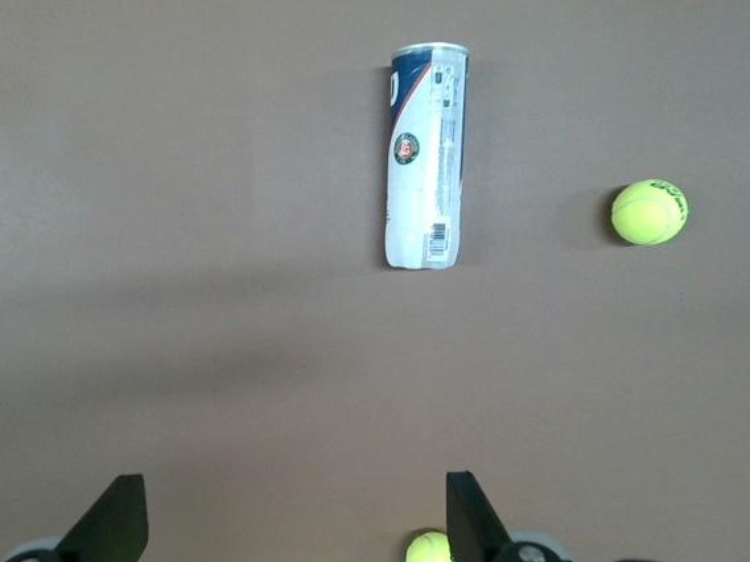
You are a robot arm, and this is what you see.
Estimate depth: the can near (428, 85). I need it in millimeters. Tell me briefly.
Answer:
Looking through the camera, the can near (428, 85) is about 471 mm away.
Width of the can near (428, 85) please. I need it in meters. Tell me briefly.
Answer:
The width of the can near (428, 85) is 0.071 m.
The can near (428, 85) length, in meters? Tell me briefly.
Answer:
The actual length of the can near (428, 85) is close to 0.210 m.
